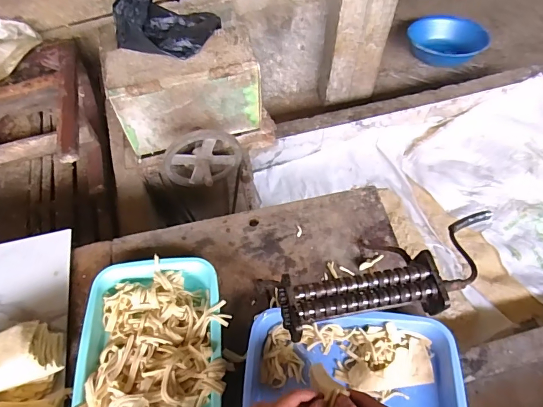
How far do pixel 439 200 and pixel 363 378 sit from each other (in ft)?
4.228

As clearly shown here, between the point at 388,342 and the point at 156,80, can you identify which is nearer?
the point at 388,342

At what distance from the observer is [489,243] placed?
62.01 inches

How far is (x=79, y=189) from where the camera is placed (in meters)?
1.246

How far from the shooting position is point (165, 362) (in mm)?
575

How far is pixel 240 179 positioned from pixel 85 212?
48.6cm

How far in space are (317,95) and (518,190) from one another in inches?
40.52

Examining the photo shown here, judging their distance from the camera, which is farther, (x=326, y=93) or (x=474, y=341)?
(x=326, y=93)

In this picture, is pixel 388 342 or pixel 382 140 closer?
pixel 388 342

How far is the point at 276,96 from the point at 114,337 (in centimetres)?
160.6

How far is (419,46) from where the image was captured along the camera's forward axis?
213.9 centimetres

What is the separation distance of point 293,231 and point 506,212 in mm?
1266

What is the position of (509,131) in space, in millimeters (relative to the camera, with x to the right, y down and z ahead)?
(1036, -312, 1802)

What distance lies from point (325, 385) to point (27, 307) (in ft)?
1.713

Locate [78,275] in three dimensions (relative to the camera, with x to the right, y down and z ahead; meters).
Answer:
(-0.358, 0.134, 0.726)

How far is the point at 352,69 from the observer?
73.59 inches

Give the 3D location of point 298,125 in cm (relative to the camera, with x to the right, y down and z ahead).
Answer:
(11.2, -33.1, 173.0)

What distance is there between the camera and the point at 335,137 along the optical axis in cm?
178.3

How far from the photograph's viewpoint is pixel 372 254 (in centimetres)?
72.3

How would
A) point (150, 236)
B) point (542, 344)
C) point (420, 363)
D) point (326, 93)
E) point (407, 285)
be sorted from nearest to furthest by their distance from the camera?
point (407, 285) → point (420, 363) → point (150, 236) → point (542, 344) → point (326, 93)

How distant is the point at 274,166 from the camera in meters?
1.781

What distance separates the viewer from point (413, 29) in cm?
218.0

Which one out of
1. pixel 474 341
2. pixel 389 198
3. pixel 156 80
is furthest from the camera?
pixel 389 198
